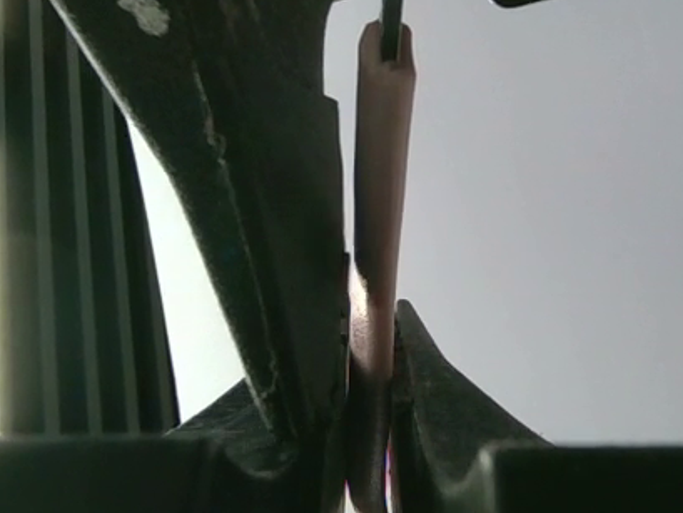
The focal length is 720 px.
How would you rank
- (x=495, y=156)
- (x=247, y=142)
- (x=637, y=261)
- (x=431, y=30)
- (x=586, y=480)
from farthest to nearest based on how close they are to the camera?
(x=431, y=30) → (x=495, y=156) → (x=637, y=261) → (x=247, y=142) → (x=586, y=480)

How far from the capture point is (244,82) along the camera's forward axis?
75 mm

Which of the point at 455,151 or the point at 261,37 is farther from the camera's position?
the point at 455,151

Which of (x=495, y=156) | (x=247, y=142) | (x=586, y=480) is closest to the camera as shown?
(x=586, y=480)

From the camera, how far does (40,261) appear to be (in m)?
3.05

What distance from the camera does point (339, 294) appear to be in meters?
0.10

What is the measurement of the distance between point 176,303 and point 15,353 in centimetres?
229.6

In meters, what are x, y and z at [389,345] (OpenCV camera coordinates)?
(0.007, 0.012, 0.096)

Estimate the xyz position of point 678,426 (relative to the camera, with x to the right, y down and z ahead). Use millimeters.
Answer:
(296, 149, 622)

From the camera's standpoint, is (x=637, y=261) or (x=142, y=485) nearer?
(x=142, y=485)

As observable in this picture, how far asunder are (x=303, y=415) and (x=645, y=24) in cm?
70.1

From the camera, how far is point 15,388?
2.83 m

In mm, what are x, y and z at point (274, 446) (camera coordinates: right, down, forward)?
(-7, 19, 75)

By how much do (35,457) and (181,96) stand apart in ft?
0.14

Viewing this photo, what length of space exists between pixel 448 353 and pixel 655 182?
0.27 m

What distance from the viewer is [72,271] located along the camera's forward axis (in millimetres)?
3181

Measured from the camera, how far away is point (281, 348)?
0.07m

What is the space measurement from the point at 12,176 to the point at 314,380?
327.2 centimetres

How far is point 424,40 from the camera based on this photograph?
0.80 m

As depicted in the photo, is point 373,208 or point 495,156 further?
point 495,156

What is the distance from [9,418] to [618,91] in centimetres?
269.5

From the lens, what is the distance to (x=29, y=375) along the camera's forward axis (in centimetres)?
289.4

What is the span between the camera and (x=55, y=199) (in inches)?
125.64
